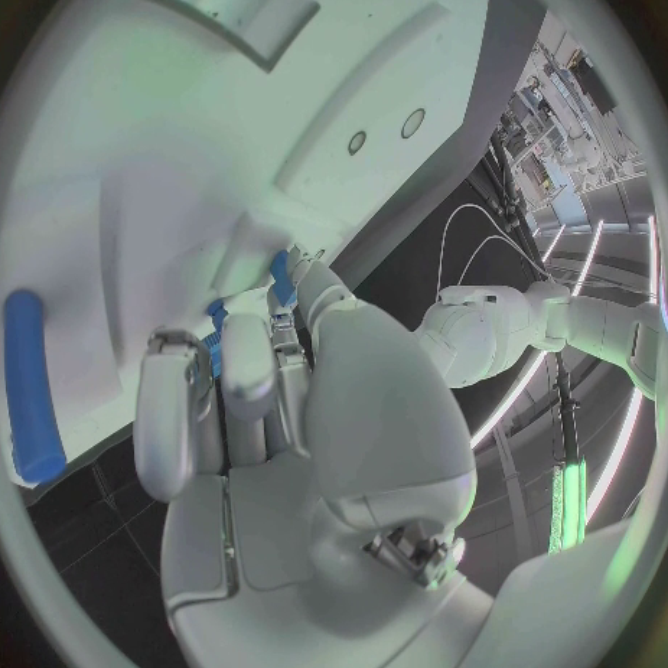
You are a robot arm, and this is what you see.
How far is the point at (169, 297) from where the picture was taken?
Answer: 0.082 metres
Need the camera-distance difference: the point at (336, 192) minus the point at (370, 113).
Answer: 0.047 metres
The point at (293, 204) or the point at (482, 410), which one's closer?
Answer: the point at (293, 204)
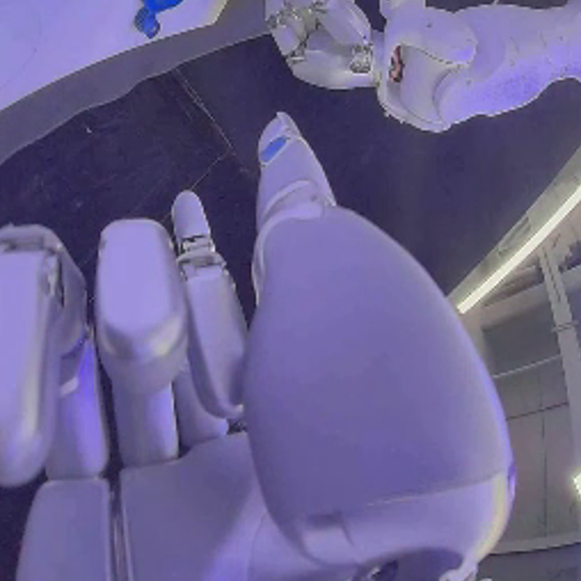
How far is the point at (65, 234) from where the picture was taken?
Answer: 0.597 metres
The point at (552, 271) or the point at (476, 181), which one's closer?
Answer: the point at (476, 181)
